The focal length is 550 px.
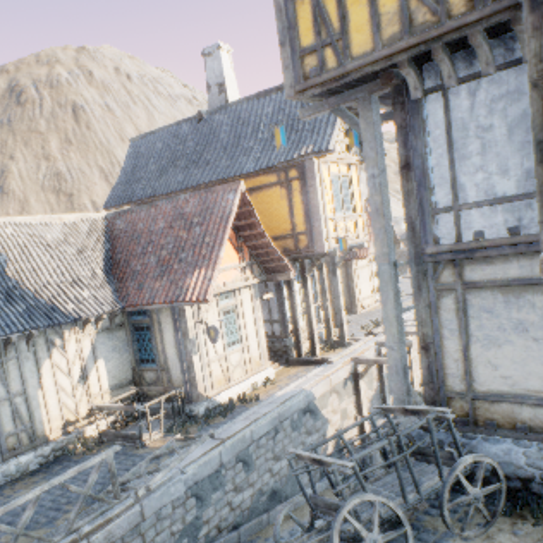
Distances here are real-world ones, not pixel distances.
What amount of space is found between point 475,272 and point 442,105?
2.56 metres

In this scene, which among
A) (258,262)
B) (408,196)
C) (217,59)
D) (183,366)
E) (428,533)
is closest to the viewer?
(428,533)

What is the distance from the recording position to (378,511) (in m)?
7.38

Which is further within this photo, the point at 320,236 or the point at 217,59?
the point at 217,59

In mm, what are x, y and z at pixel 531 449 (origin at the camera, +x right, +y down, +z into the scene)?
(3807, 2716, 8677)

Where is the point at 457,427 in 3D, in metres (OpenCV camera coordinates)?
(3.01, 2.63, 9.46)

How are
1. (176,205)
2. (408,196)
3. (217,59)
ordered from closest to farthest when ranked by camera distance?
(408,196), (176,205), (217,59)

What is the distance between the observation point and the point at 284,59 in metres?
10.1

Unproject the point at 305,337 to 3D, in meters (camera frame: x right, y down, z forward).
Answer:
(1.11, 2.57, 20.83)

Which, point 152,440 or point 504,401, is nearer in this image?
point 504,401

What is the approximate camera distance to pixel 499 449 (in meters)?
8.94

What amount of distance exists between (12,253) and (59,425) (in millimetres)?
4913

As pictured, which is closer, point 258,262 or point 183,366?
point 183,366

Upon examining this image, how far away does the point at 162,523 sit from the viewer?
10532mm

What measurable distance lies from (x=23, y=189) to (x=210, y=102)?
63172 millimetres

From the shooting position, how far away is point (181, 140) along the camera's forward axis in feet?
74.4

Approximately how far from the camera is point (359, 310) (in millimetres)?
30709

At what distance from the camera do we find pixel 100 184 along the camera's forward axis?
259ft

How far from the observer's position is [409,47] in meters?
8.65

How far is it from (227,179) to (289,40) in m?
10.0

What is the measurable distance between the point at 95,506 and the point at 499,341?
767 centimetres

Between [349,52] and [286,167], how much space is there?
9.75m

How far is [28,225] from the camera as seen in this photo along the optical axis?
15660 mm
